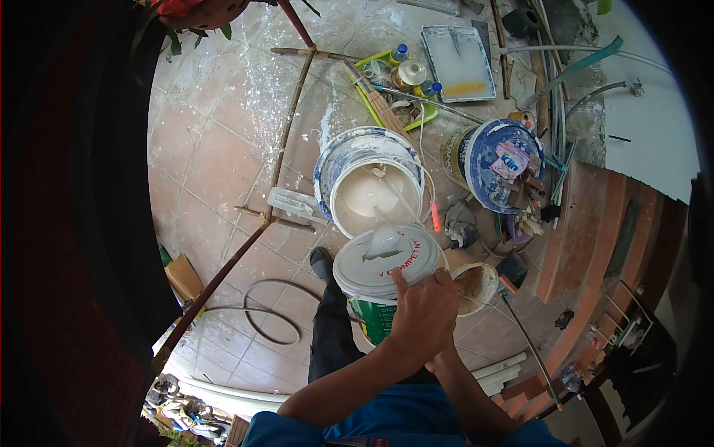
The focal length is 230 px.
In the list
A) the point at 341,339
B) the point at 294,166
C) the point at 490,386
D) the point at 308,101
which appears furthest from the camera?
the point at 490,386

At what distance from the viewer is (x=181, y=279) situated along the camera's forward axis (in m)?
1.021

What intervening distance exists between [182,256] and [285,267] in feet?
2.269

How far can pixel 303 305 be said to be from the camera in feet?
4.030

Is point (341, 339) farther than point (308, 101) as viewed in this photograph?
No

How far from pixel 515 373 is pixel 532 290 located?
3.352 feet

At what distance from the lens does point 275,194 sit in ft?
2.882

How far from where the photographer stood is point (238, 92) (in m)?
0.792

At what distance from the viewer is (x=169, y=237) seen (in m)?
1.051

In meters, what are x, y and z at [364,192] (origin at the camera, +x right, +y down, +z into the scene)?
(0.019, -0.105, 0.606)

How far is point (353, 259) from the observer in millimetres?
383

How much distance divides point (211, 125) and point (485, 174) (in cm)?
116.5

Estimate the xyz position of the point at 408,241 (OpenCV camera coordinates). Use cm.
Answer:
(8.7, 1.8, 38.4)

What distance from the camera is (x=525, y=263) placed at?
1.111 m

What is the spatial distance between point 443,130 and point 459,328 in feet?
4.028

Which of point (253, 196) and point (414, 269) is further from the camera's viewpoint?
point (253, 196)

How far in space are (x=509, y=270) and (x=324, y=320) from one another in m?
1.085

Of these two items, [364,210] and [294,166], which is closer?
[364,210]

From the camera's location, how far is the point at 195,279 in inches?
43.89

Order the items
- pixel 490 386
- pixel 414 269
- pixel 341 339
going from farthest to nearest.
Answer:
pixel 490 386 → pixel 341 339 → pixel 414 269

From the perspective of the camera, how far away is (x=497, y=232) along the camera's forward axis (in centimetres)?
101.6

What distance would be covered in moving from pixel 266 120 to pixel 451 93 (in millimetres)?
782

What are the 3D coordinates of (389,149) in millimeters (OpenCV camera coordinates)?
(84, -218, 577)
